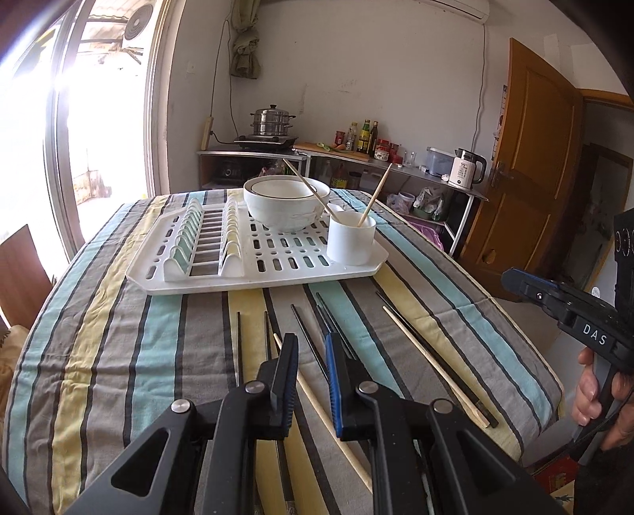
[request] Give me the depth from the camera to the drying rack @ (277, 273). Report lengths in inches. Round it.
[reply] 13 in
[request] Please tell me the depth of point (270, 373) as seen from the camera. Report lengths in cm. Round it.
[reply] 9 cm
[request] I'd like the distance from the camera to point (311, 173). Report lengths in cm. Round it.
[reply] 139 cm
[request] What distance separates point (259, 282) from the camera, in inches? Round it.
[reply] 11 in
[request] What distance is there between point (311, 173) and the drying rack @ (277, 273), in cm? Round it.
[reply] 124 cm
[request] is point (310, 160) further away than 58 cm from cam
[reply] Yes
